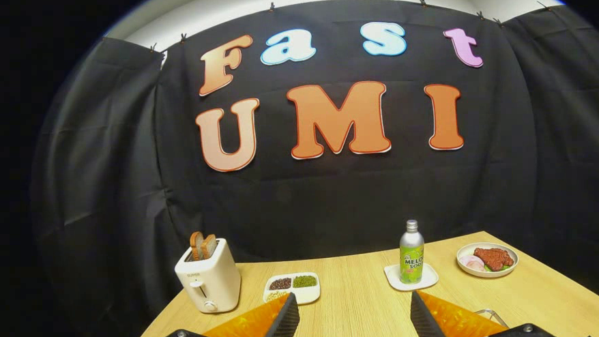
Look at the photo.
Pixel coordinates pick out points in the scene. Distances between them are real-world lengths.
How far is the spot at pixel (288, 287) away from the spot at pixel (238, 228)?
439 mm or so.
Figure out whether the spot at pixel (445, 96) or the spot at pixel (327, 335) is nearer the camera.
The nearer one is the spot at pixel (327, 335).
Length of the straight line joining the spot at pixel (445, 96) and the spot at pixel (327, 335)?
Looks like 952 mm.
